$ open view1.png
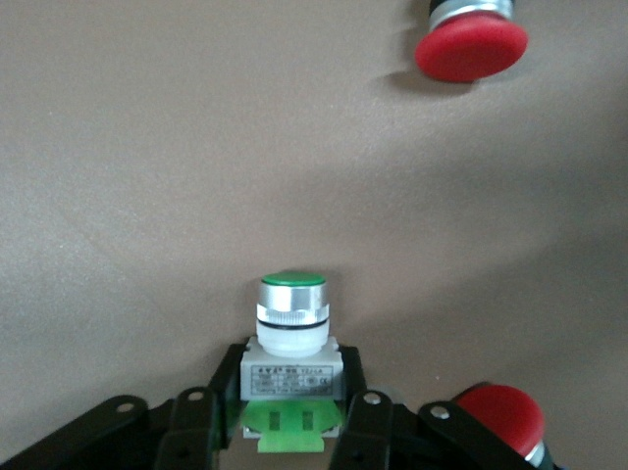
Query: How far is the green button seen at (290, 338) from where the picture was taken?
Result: 0.134 m.
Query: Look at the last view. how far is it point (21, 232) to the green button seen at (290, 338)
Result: 0.113 m.
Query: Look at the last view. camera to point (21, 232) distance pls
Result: 0.147 m.
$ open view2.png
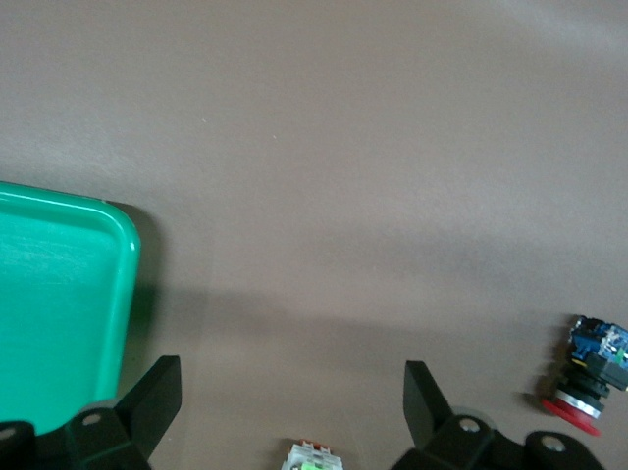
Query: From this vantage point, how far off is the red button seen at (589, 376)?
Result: 0.269 m.
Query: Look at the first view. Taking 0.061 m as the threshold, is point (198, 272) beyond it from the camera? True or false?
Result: True.
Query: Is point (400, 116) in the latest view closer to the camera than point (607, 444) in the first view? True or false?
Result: False.
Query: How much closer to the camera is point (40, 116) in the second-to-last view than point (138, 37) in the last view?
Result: 0.105 m.
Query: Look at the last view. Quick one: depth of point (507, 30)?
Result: 0.268 m.
